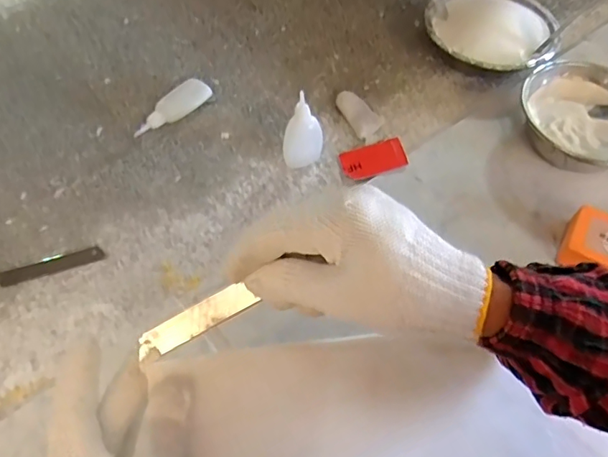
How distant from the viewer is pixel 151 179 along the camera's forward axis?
56.4 centimetres

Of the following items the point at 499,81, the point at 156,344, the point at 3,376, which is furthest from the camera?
the point at 499,81

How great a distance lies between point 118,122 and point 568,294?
0.510m

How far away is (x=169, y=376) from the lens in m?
0.313

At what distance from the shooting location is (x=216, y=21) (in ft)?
2.322

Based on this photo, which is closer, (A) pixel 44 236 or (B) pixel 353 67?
(A) pixel 44 236

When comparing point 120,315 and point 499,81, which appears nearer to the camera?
point 120,315

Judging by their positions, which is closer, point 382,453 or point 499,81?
point 382,453

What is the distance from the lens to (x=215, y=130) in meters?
0.609

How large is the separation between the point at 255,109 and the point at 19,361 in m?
0.358

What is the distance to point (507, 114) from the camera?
61.7 cm

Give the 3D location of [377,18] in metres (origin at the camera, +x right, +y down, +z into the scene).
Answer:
(0.104, -0.294, 0.719)

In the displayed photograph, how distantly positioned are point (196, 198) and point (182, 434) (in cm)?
29.8

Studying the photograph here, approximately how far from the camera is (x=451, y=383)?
0.370m

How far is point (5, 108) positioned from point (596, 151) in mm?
672

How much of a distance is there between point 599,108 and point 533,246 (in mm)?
198

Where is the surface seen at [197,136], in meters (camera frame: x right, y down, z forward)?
(-0.123, -0.107, 0.603)

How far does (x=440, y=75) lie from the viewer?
0.661 metres

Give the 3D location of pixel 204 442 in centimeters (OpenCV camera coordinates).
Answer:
(-6.0, 13.0, 32.1)

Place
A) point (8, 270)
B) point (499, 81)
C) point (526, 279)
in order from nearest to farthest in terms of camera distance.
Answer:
point (526, 279) < point (8, 270) < point (499, 81)

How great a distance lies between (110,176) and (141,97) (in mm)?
118

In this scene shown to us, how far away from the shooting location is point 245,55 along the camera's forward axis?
26.47 inches

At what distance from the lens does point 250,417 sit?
1.094 feet
